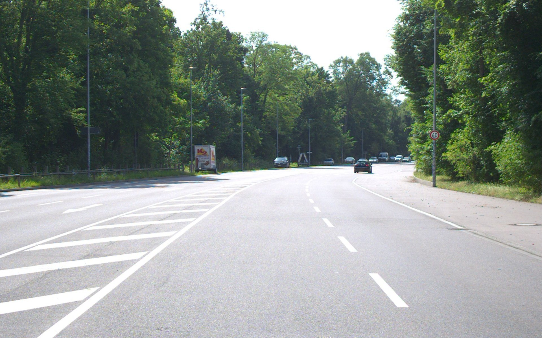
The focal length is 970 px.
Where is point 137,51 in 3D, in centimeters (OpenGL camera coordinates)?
(-1019, 877, -7456)

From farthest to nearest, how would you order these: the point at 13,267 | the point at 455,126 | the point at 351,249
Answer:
1. the point at 455,126
2. the point at 351,249
3. the point at 13,267

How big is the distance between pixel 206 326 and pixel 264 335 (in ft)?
2.30

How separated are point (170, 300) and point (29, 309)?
59.5 inches

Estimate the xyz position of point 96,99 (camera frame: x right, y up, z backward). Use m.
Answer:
(-11.72, 4.49, -65.47)

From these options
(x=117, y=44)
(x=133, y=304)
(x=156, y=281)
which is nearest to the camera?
(x=133, y=304)

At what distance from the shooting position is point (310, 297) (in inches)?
422

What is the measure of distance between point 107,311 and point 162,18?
65267mm

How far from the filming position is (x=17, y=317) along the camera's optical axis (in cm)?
898

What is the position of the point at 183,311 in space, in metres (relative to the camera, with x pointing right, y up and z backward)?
(-0.84, -1.43, -9.54)

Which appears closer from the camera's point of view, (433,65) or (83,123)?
(83,123)

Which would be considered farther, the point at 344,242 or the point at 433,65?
the point at 433,65

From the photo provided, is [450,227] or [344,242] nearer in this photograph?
[344,242]

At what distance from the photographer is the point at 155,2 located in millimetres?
72315

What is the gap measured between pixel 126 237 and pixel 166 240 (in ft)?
2.75

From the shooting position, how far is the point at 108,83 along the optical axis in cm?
6922

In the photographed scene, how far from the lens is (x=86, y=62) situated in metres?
68.8

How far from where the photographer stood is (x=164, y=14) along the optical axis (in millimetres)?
73507

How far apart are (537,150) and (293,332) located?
99.8ft

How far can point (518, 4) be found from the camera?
34.6 metres

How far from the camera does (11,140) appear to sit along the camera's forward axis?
2214 inches

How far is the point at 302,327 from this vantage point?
8752 millimetres

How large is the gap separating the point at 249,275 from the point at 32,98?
167 ft
